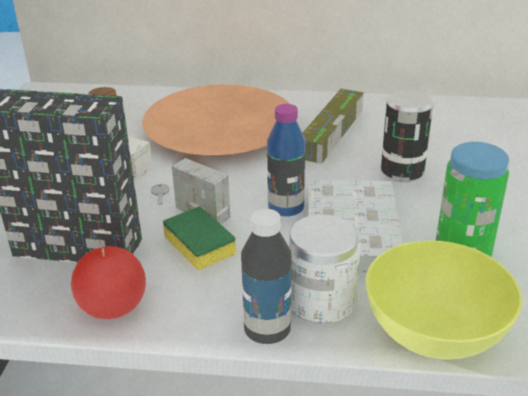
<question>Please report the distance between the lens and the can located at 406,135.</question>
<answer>That's 100.0 centimeters.</answer>
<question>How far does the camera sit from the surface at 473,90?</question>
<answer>About 132.6 centimeters.</answer>
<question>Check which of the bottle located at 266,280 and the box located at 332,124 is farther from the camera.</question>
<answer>I think the box.</answer>
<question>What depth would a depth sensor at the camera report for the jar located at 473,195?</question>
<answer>That's 81.2 centimeters.</answer>
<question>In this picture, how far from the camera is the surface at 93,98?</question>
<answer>That's 81.8 centimeters.</answer>
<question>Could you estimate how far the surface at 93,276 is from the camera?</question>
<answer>Close to 76.8 centimeters.</answer>
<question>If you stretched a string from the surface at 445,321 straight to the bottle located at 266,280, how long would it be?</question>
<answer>~22.1 centimeters</answer>
